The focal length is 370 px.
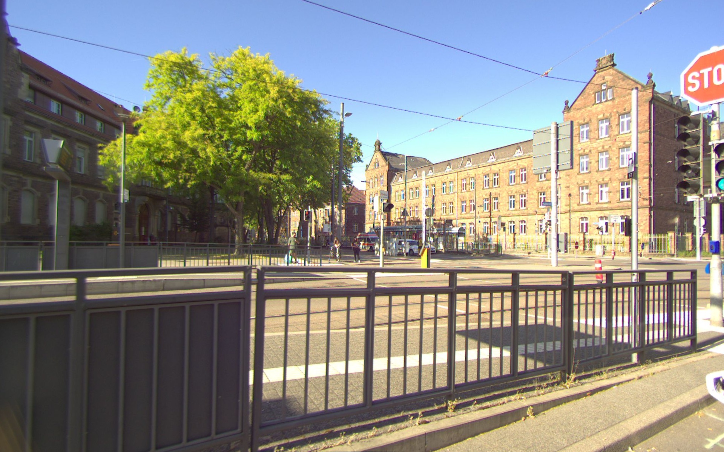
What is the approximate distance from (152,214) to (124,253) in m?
40.5

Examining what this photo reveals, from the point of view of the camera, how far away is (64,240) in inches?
413

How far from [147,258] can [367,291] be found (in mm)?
7182

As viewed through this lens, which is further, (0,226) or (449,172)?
(449,172)

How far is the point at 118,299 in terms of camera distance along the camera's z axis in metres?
8.33

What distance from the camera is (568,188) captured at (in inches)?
1917

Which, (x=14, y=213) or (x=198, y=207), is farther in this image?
(x=198, y=207)

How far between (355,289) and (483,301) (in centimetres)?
328

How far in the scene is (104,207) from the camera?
38994mm

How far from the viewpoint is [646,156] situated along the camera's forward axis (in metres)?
41.6

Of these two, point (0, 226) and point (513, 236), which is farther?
point (513, 236)

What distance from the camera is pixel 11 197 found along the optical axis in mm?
27916

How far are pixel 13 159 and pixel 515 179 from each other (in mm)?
57620

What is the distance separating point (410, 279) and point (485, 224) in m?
55.1

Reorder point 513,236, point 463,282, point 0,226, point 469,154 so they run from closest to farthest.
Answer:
1. point 463,282
2. point 0,226
3. point 513,236
4. point 469,154

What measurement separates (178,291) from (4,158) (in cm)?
2891

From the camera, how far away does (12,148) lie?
2791cm

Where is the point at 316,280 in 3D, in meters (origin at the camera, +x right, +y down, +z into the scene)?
(-1.52, 1.56, 11.60)

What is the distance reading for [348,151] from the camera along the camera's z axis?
45.7 meters

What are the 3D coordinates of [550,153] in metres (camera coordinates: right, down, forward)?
(9.59, -3.76, 19.17)

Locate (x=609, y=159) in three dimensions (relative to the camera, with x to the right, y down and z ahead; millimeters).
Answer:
(29300, -7933, 44456)

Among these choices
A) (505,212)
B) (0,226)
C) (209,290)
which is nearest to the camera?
(209,290)

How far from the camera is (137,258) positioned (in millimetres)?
11527
